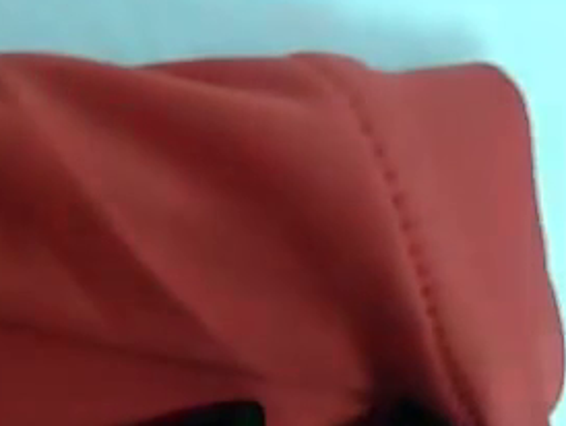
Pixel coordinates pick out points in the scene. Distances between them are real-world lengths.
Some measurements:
<question>How far is the point at (x=430, y=294) to the point at (x=469, y=187)?</question>
<answer>15 mm</answer>
<question>Please report the distance between the lens and the point at (x=52, y=71).</question>
<answer>115 mm</answer>
<question>What depth does the camera see the point at (x=469, y=187) at?</question>
<answer>123 mm</answer>
<question>The point at (x=430, y=294) — depth?</question>
<answer>122 mm</answer>
<question>Is the point at (x=310, y=276) more distant from the camera than 50 mm? (Y/N)</question>
<answer>Y</answer>
